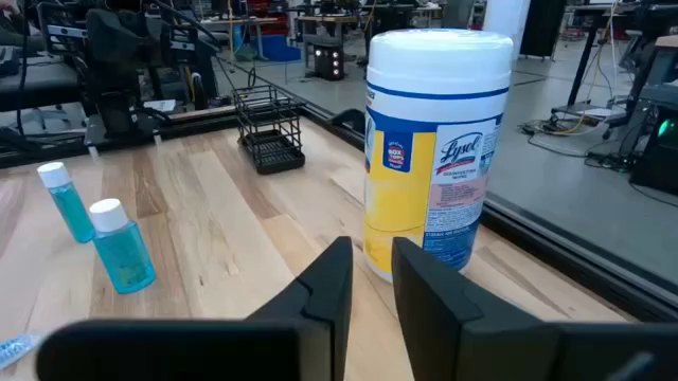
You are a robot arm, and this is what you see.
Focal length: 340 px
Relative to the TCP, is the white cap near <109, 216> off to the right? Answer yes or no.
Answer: No
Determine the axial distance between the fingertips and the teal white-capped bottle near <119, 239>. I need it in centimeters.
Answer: Roughly 16.3 cm
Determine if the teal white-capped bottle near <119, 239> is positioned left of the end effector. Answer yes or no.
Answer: Yes
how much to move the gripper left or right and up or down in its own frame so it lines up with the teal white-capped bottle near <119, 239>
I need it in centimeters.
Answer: Left by 20.1 cm, then down by 8.7 cm
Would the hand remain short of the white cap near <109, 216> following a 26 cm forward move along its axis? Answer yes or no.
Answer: No
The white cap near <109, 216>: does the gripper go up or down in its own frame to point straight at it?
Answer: Down
